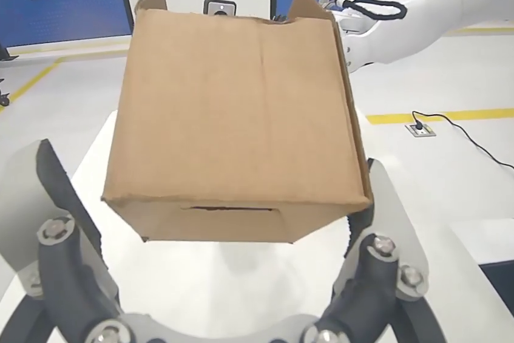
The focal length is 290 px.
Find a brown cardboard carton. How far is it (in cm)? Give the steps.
Pixel: (236, 140)
Opposite edges: (119, 107), (356, 119)
Size in pixels = √((356 − 119)² + (119 − 107)²) = 237 px
Actual size ≈ 7.7 cm
Distance = focal length × actual size / size in pixels = 290 × 7.7 / 237 = 9.4 cm
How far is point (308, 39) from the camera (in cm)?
10.5
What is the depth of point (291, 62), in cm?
10.0
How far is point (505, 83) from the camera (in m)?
1.932
